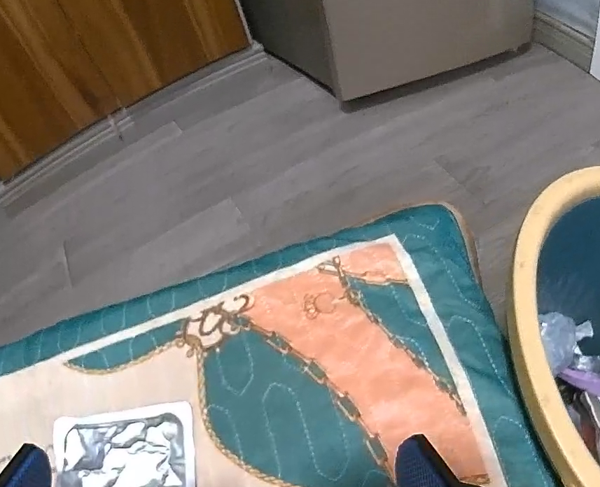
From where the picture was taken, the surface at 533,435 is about 0.186 m away.
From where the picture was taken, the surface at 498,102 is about 0.753 m away.
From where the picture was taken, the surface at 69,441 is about 0.227 m away.
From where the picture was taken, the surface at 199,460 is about 0.215 m away.
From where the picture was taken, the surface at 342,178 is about 0.672 m away.
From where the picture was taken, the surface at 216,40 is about 0.802 m away.
